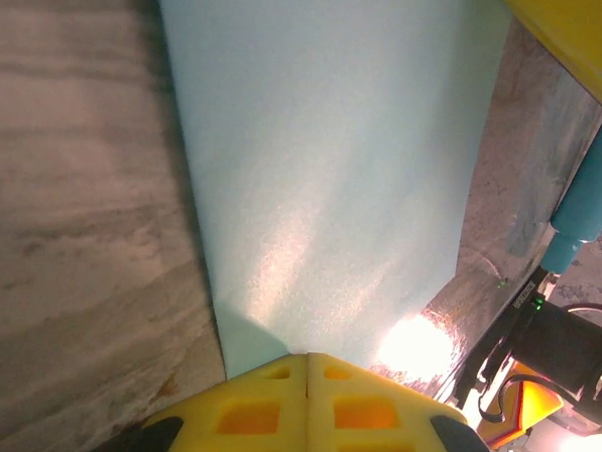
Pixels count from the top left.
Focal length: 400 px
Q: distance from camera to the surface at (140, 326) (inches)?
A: About 2.1 in from the camera.
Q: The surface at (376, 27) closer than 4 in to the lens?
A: Yes
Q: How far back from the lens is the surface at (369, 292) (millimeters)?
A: Somewhere near 107 mm.
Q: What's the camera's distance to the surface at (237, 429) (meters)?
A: That's 0.071 m.
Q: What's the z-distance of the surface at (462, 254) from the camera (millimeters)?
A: Roughly 163 mm from the viewpoint.
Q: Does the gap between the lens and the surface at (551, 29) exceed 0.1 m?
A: No
